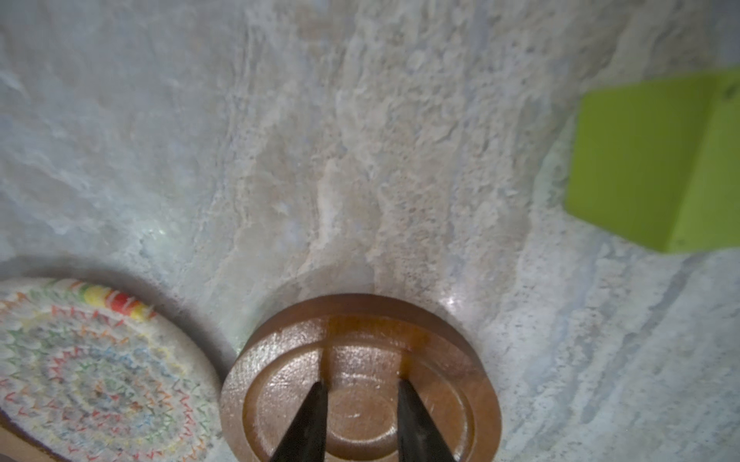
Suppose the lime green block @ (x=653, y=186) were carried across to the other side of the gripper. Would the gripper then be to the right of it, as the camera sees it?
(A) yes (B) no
A
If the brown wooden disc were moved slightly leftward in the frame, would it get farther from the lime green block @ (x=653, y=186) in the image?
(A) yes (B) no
A
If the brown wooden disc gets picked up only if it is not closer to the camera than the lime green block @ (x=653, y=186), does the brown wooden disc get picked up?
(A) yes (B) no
A
